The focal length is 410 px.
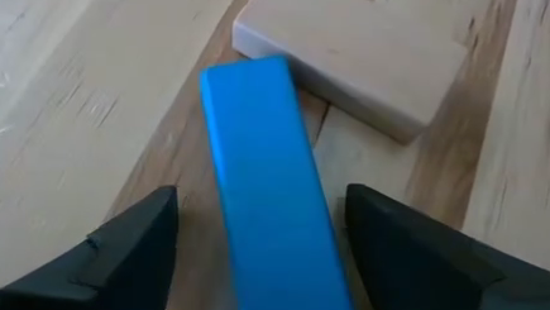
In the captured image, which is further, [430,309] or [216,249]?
[216,249]

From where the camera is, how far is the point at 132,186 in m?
0.11

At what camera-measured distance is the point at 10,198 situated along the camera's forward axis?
0.11 m

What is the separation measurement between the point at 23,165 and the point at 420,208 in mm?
112

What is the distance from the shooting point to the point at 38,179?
0.11 meters

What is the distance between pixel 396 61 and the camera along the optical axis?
0.12 m

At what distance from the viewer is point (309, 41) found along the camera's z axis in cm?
11.8

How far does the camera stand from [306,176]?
0.10 meters

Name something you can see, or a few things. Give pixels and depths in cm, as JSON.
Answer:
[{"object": "blue block", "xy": [273, 208], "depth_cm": 9.8}, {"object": "plain wooden bar", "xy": [348, 63], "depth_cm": 11.7}]

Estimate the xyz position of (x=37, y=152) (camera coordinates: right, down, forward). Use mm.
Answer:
(-69, -1, 112)

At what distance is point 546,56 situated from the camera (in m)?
0.14

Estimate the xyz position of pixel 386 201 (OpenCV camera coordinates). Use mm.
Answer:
(25, 11, 97)

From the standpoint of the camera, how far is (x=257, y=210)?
9.7 cm

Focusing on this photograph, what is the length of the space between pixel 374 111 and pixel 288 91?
26 mm

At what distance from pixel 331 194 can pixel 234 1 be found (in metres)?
0.07

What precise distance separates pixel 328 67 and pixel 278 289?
61mm

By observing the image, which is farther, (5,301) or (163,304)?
(163,304)

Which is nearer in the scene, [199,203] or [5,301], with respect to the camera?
[5,301]
